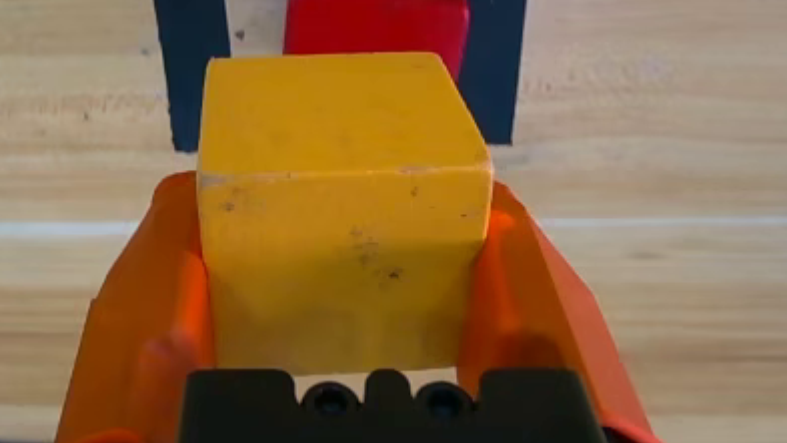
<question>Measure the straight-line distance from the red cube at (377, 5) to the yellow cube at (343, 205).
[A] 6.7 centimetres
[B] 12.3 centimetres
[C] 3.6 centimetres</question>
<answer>[A]</answer>
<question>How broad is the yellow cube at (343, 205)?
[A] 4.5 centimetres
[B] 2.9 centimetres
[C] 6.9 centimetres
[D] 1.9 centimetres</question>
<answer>[A]</answer>
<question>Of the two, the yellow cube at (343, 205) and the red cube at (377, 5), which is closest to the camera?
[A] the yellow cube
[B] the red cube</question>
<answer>[A]</answer>
